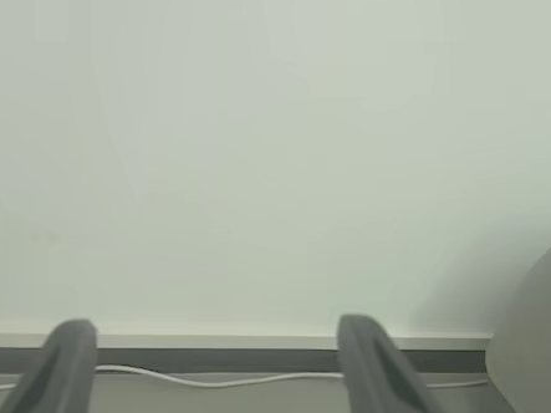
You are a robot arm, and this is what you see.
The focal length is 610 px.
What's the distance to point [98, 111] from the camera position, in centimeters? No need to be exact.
68 cm
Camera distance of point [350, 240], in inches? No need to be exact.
32 in
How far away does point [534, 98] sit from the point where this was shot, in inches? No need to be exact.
31 in
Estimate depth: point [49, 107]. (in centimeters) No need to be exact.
66 cm
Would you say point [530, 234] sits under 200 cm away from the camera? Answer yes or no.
Yes
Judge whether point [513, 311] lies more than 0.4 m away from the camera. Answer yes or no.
Yes
